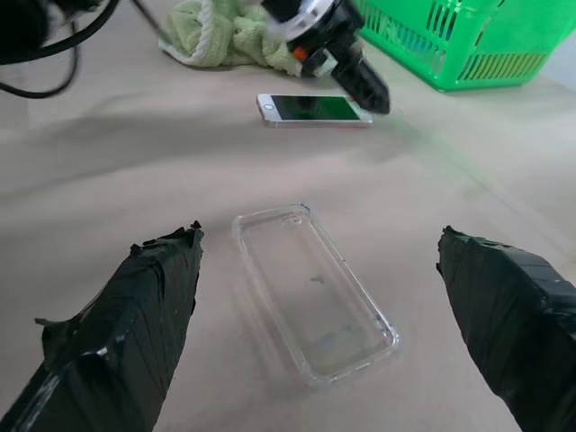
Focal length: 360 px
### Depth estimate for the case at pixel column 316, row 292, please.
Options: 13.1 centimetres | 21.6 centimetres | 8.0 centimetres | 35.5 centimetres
21.6 centimetres

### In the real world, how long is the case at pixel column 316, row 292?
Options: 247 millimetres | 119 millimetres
119 millimetres

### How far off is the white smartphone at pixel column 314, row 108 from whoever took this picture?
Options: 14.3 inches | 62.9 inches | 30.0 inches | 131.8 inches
14.3 inches

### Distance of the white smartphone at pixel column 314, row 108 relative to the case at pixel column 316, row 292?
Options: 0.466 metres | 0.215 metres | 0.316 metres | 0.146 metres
0.215 metres

